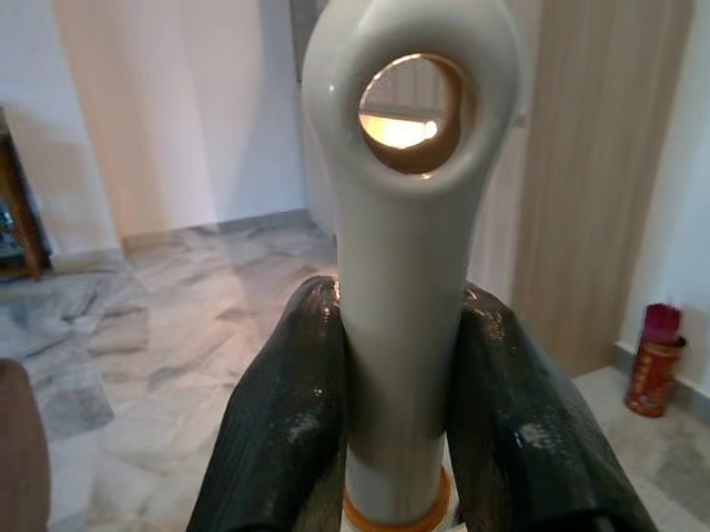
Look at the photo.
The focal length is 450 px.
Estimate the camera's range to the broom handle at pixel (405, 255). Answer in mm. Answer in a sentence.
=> In camera coordinates, the broom handle at pixel (405, 255) has a depth of 64mm.
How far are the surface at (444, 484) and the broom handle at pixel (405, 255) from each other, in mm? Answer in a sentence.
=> In the real scene, the surface at (444, 484) and the broom handle at pixel (405, 255) are separated by 61mm, point to point.
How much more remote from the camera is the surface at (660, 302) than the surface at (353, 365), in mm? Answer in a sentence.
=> Taking the surface at (353, 365) as the reference, the surface at (660, 302) is farther away by 1126mm.
